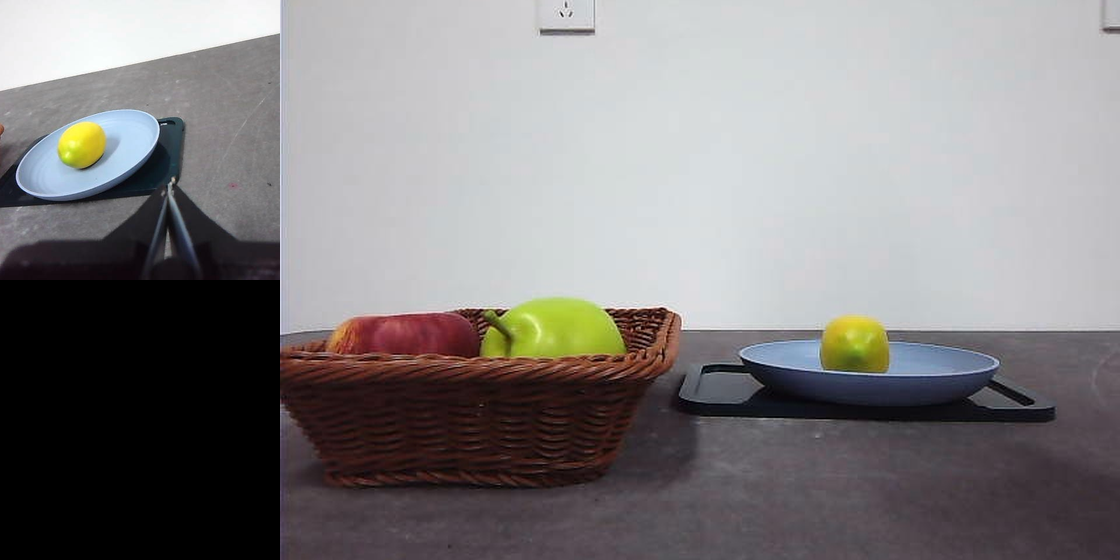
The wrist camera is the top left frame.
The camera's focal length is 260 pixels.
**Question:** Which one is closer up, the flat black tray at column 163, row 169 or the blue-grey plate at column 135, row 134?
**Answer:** The flat black tray is nearer.

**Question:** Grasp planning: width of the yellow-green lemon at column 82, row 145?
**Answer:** Something like 6.1 centimeters.

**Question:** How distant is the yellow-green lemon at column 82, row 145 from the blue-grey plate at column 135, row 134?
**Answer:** Around 8.9 centimeters.

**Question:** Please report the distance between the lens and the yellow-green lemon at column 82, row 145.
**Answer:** Roughly 33.0 centimeters from the viewpoint.

